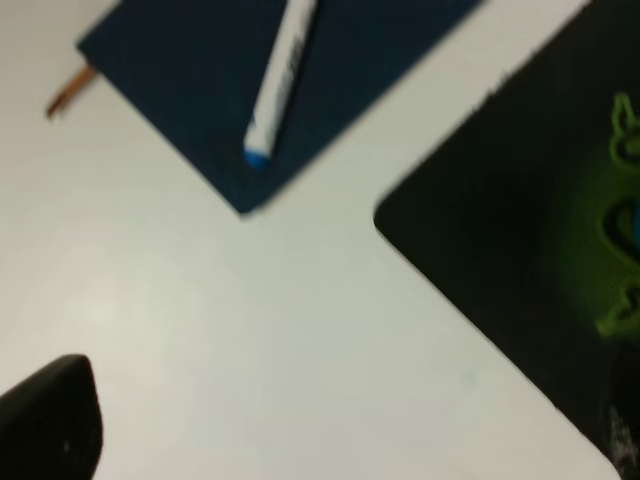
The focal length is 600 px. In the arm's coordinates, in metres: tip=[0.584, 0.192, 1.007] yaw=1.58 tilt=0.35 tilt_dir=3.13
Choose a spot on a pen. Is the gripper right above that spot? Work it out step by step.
Pen: pixel (283, 65)
Where the gripper would land: (326, 267)
Error right in the image ≈ -0.025 m
Error up in the image ≈ 0.122 m
Image right, in the arm's axes = (cos(yaw), sin(yaw)) = (cos(1.58), sin(1.58)) = (-0.009, 1.000)
Image up, in the arm's axes = (-sin(yaw), cos(yaw)) = (-1.000, -0.009)
Move = error right * image right + error up * image up = -0.025 * (-0.009, 1.000) + 0.122 * (-1.000, -0.009) = (-0.122, -0.026) m
New position = tip + move = (0.584, 0.192) + (-0.122, -0.026) = (0.462, 0.166) m
Distance to move = sqrt((-0.122)^2 + (-0.026)^2) = 0.125 m
Lined up (within 0.02 m)? 0.125 >= 0.02, so no
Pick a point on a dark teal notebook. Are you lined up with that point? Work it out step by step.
Dark teal notebook: pixel (187, 60)
Where the gripper would land: (326, 267)
Error right in the image ≈ -0.084 m
Error up in the image ≈ 0.128 m
Image right, in the arm's axes = (cos(yaw), sin(yaw)) = (cos(1.58), sin(1.58)) = (-0.009, 1.000)
Image up, in the arm's axes = (-sin(yaw), cos(yaw)) = (-1.000, -0.009)
Move = error right * image right + error up * image up = -0.084 * (-0.009, 1.000) + 0.128 * (-1.000, -0.009) = (-0.127, -0.085) m
New position = tip + move = (0.584, 0.192) + (-0.127, -0.085) = (0.457, 0.107) m
Distance to move = sqrt((-0.127)^2 + (-0.085)^2) = 0.153 m
Lined up (within 0.02 m)? 0.153 >= 0.02, so no
